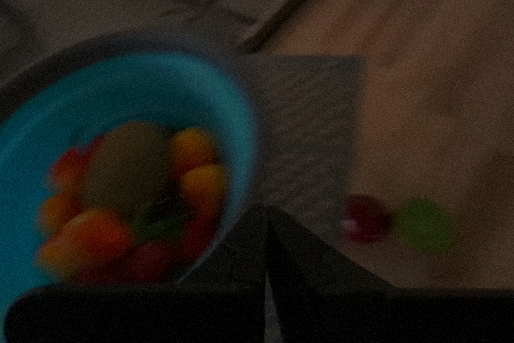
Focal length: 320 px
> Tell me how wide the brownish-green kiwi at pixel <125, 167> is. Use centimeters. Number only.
5.0
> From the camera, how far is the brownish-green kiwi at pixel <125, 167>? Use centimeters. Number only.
19.3
